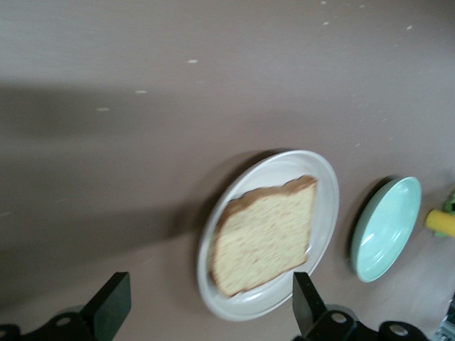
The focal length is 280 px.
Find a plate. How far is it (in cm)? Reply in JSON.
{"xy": [323, 213], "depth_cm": 35.5}
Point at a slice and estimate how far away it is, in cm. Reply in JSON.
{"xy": [266, 235], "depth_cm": 29.9}
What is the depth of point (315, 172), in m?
0.328
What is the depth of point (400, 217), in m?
0.544
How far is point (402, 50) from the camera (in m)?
0.390
